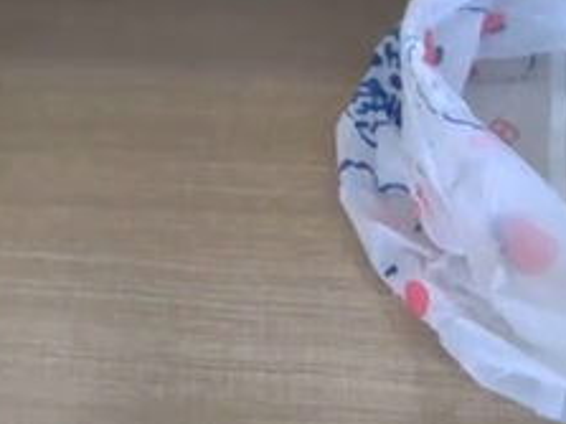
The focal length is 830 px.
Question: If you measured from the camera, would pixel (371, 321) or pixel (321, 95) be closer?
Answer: pixel (371, 321)

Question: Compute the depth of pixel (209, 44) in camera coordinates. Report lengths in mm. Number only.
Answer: 470

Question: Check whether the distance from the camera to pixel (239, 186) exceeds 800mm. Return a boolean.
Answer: false

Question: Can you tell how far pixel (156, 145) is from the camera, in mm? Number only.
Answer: 420

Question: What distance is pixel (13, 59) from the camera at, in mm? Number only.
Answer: 450

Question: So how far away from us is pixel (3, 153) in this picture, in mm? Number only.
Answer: 409

